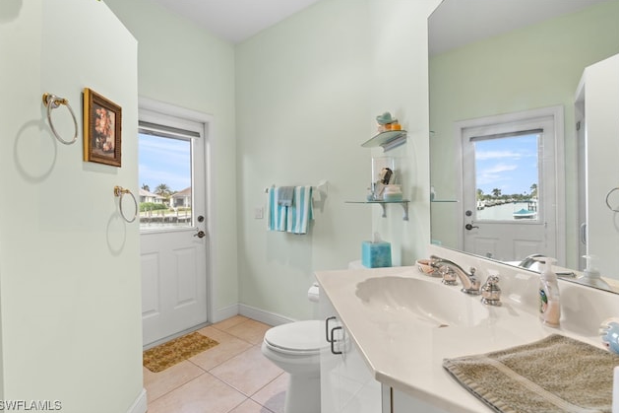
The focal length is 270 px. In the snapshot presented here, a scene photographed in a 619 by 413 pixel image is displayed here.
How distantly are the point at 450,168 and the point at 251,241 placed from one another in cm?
201

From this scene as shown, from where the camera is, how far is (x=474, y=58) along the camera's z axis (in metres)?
1.08

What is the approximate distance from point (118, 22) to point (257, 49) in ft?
5.05

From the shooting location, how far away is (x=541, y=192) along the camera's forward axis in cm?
82

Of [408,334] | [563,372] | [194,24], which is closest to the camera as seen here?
[563,372]

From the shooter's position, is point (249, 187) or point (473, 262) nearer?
point (473, 262)

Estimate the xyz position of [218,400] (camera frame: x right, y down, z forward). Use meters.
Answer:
(-0.54, 1.15, 1.63)

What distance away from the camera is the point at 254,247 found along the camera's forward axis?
2.71 m

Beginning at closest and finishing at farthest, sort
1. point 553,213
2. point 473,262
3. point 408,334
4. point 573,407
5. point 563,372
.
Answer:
point 573,407 < point 563,372 < point 408,334 < point 553,213 < point 473,262

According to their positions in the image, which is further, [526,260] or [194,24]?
[194,24]

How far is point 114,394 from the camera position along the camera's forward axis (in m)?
1.26

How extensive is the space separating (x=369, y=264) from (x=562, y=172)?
0.99 metres

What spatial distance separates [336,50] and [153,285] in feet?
7.88

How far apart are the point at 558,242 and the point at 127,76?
190 cm

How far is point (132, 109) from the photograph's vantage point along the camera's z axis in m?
1.43

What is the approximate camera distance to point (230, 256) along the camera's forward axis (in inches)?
110

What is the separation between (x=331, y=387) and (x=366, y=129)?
1.61m

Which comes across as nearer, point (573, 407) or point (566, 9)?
point (573, 407)

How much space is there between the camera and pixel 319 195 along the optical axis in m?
2.26

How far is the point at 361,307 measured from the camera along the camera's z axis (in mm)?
856

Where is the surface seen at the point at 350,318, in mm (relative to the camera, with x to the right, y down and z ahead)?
(115, 313, 765)

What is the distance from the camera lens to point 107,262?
122cm

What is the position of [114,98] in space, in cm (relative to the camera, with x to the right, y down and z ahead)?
(-91, -51, 128)
